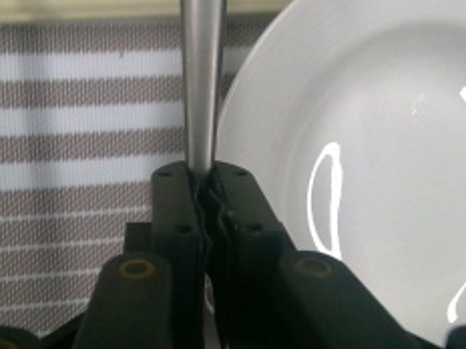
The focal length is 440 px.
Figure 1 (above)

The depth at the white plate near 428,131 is 22.1 centimetres.
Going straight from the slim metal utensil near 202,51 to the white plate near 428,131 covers 16.7 centimetres.
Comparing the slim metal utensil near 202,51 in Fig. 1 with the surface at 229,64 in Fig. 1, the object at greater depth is the surface at 229,64 in Fig. 1.
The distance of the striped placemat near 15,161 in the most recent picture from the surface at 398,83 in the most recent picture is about 17.3 centimetres.
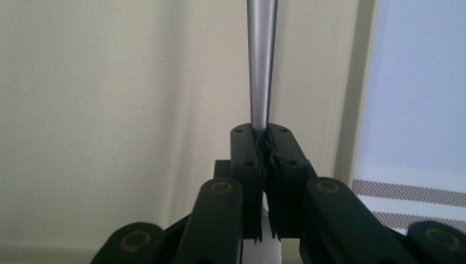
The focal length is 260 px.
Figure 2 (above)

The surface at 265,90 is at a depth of 8.8 centimetres.
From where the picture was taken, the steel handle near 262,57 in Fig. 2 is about 8.3 centimetres away.
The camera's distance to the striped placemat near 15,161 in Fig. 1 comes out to 16.8 centimetres.
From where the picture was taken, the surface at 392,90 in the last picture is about 19.5 centimetres away.
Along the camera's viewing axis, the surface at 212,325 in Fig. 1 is 8.3 centimetres out.
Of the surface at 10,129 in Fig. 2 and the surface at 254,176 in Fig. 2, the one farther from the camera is the surface at 10,129 in Fig. 2.
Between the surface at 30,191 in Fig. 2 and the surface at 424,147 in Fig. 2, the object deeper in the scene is the surface at 424,147 in Fig. 2.
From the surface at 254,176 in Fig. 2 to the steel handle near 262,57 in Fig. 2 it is 3.8 centimetres.
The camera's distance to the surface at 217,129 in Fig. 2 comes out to 17.4 centimetres.
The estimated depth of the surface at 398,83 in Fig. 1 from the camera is 21.2 centimetres.
